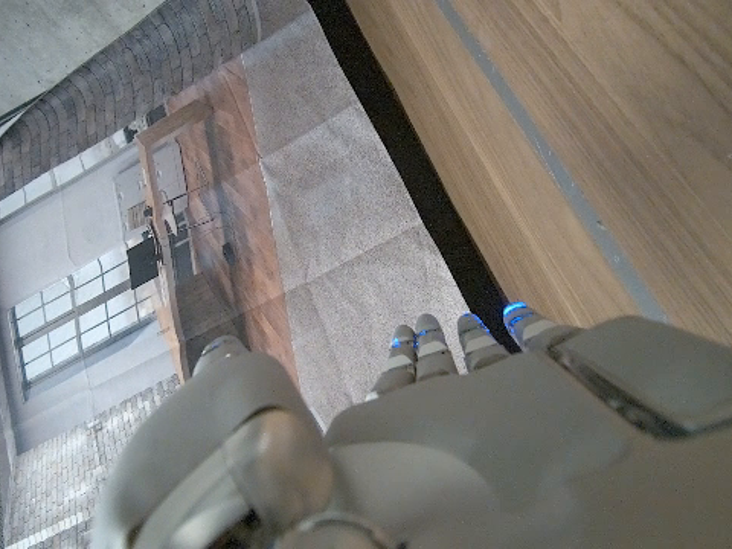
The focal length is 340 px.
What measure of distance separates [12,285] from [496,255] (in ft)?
2.872

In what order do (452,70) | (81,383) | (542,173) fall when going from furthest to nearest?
(81,383) → (452,70) → (542,173)

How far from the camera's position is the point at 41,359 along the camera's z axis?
0.555 metres

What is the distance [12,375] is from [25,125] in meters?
0.531

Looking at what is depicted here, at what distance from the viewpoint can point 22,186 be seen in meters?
0.679

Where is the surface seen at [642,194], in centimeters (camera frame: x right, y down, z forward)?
(16.3, -4.3, 21.5)

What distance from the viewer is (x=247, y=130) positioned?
61.8 centimetres

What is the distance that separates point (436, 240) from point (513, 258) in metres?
0.138

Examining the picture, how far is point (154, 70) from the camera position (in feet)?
2.342

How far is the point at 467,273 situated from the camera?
52.5 centimetres

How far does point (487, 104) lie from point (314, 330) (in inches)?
13.18

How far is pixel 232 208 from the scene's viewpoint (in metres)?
0.578

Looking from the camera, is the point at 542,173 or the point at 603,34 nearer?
the point at 603,34

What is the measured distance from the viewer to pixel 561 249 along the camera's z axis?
0.318m

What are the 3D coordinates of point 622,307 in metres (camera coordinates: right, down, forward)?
(0.194, 0.024, 0.271)

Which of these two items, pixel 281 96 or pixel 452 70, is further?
pixel 281 96

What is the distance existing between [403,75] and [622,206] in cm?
41.9

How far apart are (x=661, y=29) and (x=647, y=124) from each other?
0.041m

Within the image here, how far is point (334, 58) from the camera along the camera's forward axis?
0.627 meters

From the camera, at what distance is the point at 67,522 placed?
0.470 metres

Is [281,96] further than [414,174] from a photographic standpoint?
Yes

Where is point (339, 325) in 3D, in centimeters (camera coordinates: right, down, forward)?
(-4.1, 7.0, 49.3)

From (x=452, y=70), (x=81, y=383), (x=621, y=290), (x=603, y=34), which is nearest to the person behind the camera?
(x=603, y=34)
